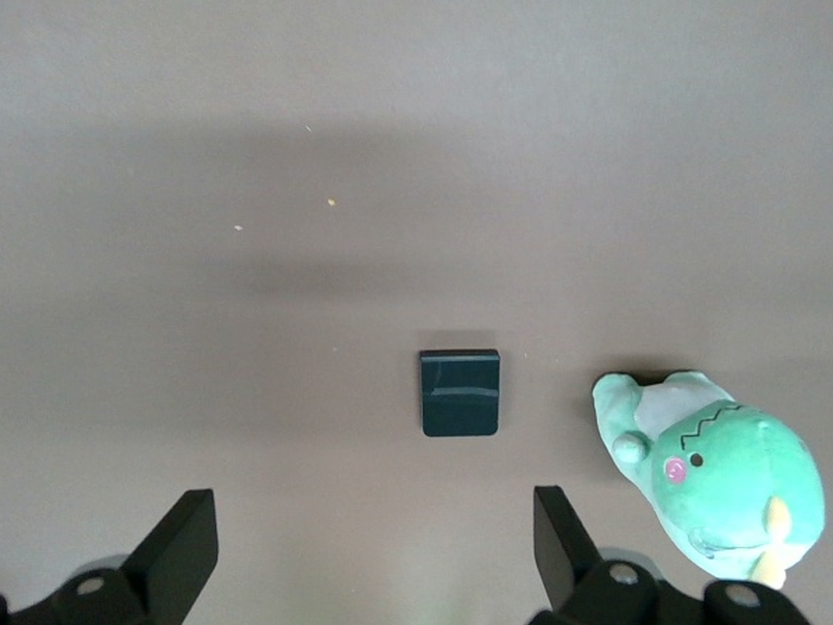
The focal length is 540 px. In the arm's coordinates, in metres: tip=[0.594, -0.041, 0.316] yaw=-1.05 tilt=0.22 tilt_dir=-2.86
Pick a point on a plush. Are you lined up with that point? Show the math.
Plush: at (729, 479)
Going straight down, the gripper lands at: (412, 251)
Error right in the image ≈ 0.205 m
Error up in the image ≈ -0.109 m
Image right, in the arm's axes = (cos(yaw), sin(yaw)) = (cos(-1.05), sin(-1.05)) = (0.498, -0.867)
Image up, in the arm's axes = (-sin(yaw), cos(yaw)) = (0.867, 0.498)
Move = error right × image right + error up × image up = 0.205 × (0.498, -0.867) + (-0.109) × (0.867, 0.498) = (0.008, -0.232) m
Target = tip + move = (0.594, -0.041) + (0.008, -0.232) = (0.602, -0.273) m
Length of the move = √(0.008² + (-0.232)²) = 0.232 m
Lined up (within 0.02 m)? 0.232 ≥ 0.02, so no
